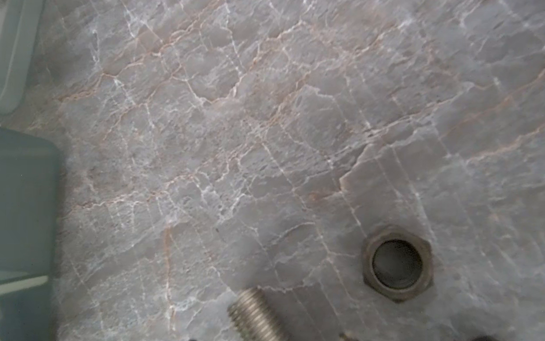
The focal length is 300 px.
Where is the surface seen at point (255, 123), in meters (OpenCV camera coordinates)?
(-0.007, -0.018, 0.123)

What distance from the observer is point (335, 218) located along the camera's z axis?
110 mm

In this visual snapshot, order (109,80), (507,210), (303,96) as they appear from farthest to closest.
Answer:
(109,80), (303,96), (507,210)

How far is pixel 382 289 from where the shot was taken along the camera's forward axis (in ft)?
0.299

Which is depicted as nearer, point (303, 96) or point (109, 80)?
point (303, 96)

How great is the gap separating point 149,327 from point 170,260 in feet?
0.095

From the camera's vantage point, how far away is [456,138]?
102mm

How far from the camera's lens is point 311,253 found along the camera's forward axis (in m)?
0.111

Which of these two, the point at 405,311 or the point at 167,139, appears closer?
the point at 405,311

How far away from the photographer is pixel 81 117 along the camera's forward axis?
14.9 centimetres

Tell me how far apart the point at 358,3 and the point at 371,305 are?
104 mm

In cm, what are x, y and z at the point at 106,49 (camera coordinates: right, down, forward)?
(-8.2, -5.5, 14.9)

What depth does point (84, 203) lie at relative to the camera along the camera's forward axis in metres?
0.142

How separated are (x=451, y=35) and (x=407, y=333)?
97 mm

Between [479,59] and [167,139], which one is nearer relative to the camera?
[479,59]

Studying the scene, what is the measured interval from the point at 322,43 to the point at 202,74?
52 millimetres

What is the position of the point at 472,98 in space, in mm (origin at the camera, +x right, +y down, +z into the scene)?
(67, -22, 102)

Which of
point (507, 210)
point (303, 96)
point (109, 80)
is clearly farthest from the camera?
point (109, 80)

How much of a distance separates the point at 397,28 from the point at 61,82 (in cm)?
16.0

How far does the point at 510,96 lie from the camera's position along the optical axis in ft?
0.324

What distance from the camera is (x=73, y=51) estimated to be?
15.5 cm

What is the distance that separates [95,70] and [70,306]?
0.108 m

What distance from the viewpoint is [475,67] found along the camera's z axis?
0.337 feet
